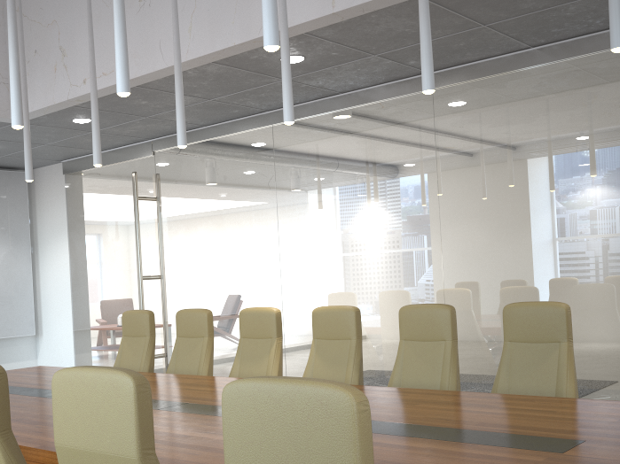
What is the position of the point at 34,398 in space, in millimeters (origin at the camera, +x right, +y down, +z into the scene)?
(-1942, 1169, 5378)

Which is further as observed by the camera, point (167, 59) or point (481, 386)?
point (481, 386)

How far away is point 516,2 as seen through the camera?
5.75 meters

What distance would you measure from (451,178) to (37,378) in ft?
13.6

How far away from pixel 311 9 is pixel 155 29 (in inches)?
67.1

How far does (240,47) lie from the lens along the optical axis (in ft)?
20.7

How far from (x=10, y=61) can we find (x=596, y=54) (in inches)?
182

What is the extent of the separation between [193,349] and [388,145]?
2785mm

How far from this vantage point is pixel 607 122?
663cm

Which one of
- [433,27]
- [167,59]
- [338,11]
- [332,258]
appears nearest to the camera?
[338,11]

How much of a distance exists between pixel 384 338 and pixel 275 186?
214 cm

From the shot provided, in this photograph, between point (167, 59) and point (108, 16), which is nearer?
point (167, 59)

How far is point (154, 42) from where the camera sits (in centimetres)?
681

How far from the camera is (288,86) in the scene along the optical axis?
5039 millimetres

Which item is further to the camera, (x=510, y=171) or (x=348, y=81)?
(x=348, y=81)

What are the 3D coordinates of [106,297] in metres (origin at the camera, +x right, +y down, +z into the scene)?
(-2.80, 0.90, 10.66)

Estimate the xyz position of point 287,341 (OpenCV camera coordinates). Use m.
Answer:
(-0.25, 1.22, 8.68)

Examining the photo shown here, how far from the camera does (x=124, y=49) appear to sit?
13.1 feet

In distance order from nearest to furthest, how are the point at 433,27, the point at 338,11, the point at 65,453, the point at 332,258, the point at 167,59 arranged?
the point at 65,453
the point at 338,11
the point at 433,27
the point at 167,59
the point at 332,258

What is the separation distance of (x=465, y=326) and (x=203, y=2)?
146 inches

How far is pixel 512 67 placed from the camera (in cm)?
710

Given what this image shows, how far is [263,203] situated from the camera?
8.91 m

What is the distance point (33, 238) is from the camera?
11.8 metres
